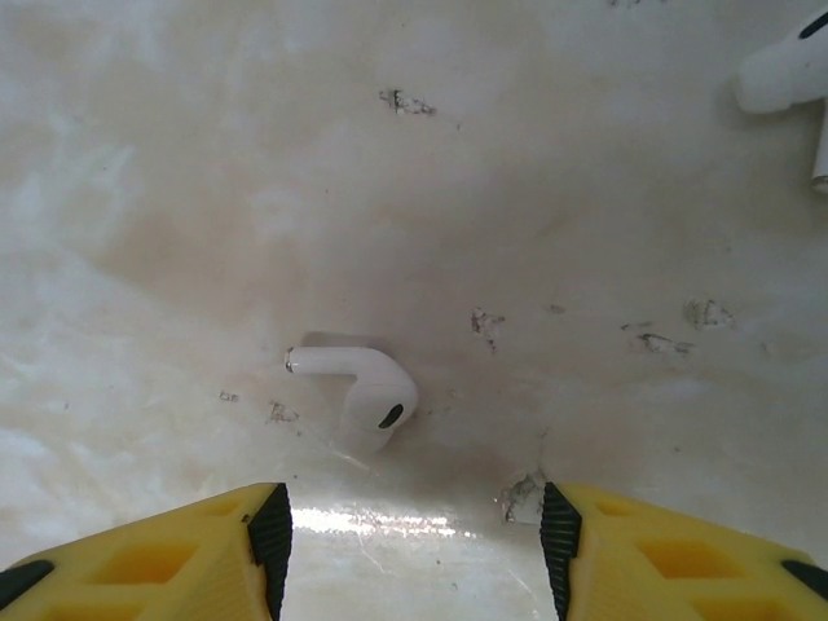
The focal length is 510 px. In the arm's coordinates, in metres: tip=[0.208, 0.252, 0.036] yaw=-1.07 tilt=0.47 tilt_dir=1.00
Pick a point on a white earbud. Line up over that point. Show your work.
White earbud: at (365, 390)
Going straight down, the gripper lands at: (444, 460)
Error right in the image ~ -0.019 m
Error up in the image ~ 0.016 m
Image right, in the arm's axes = (cos(yaw), sin(yaw)) = (cos(-1.07), sin(-1.07)) = (0.480, -0.877)
Image up, in the arm's axes = (-sin(yaw), cos(yaw)) = (0.877, 0.480)
Move = error right * image right + error up * image up = -0.019 * (0.480, -0.877) + 0.016 * (0.877, 0.480) = (0.005, 0.024) m
New position = tip + move = (0.208, 0.252) + (0.005, 0.024) = (0.213, 0.276) m
Distance to move = sqrt(0.005**2 + 0.024**2) = 0.025 m
Lined up before the move (within 0.02 m)? 0.025 >= 0.02, so no
